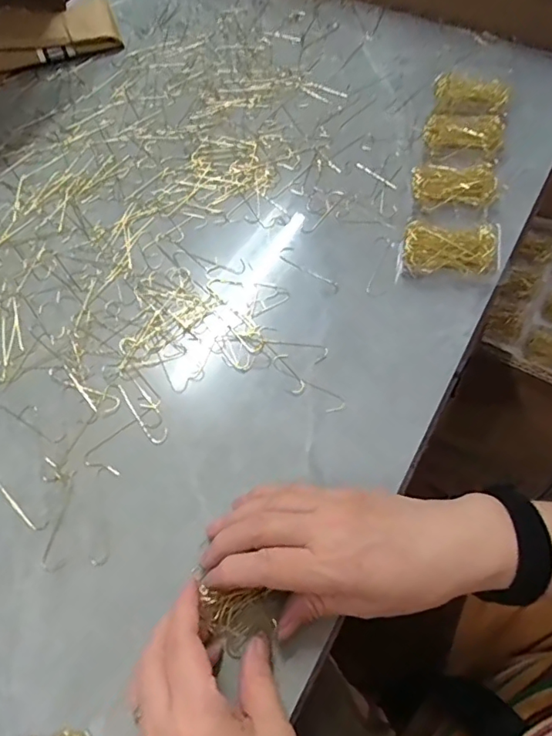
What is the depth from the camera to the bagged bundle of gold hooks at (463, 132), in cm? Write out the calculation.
Edge pixels: (422, 133), (504, 135)
Real size across the line of sight ≈ 7.7 cm
Size in pixels = sqrt((504 - 422)^2 + (135 - 133)^2) = 82 px
Focal length ≈ 530 px
Depth = focal length * real size / size in pixels = 530 * 7.7 / 82 = 49.8 cm
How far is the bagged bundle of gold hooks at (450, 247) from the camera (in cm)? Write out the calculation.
Edge pixels: (402, 248), (498, 247)
Real size across the line of sight ≈ 7.9 cm
Size in pixels = sqrt((498 - 402)^2 + (248 - 247)^2) = 96 px
Depth = focal length * real size / size in pixels = 530 * 7.9 / 96 = 43.6 cm
